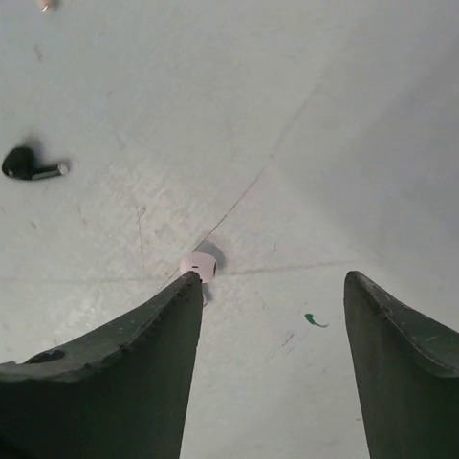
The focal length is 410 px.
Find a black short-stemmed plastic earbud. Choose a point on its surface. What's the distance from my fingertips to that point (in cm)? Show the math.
Where the fingertips would meet: pixel (271, 279), depth ≈ 14.9 cm
Black short-stemmed plastic earbud: pixel (20, 166), depth ≈ 20.7 cm
Ahead = object depth - fingertip depth = 20.7 - 14.9 = 5.8 cm
Right of the fingertips ≈ -12.8 cm
Down from the fingertips ≈ -5.0 cm
Straight-line distance = √(ahead² + right² + down²) = √(5.8² + (-12.8)² + (-5.0)²) = 14.9 cm
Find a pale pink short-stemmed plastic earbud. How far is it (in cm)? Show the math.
Location: (197, 262)
Opposite edges: (183, 257), (214, 273)
Apparent size = √((214 - 183)² + (273 - 257)²) = 35 px
Physical size ≈ 1.8 cm
Distance = focal length · physical size / apparent size = 410 · 1.8 / 35 = 21.1 cm
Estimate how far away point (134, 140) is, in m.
0.200
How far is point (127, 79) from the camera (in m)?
0.192
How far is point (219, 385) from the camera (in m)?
0.234
